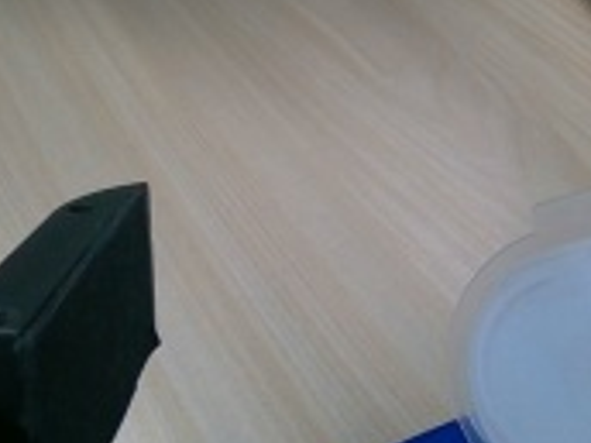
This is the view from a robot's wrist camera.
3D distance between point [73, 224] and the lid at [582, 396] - 0.119 m
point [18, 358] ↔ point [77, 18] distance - 0.288 m
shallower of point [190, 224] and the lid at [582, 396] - the lid at [582, 396]
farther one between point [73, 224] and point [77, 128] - point [77, 128]
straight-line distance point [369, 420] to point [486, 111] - 0.121 m
